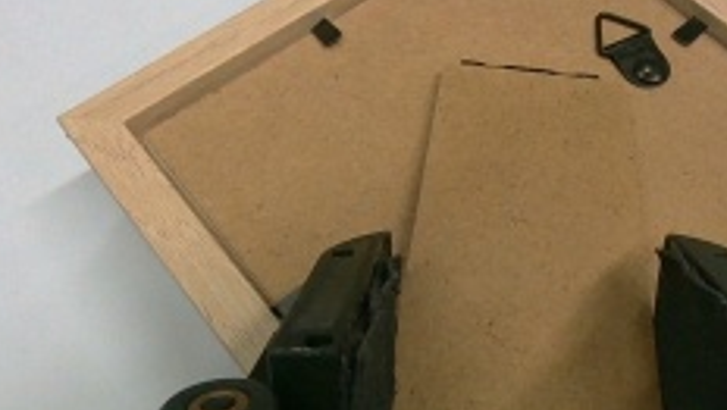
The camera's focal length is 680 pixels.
Please report the distance between the lens and point 211,402. -> about 6.9 cm
Depth estimate for point 177,145, please. -> about 13.3 cm
Tell me how far into the scene point 327,26 sits, measured from the camera. -> about 14.3 cm
From this vantage point, how far off is point 299,114? -> about 13.3 cm
How far is point 571,276 from me, looking through this camera? -> about 9.7 cm
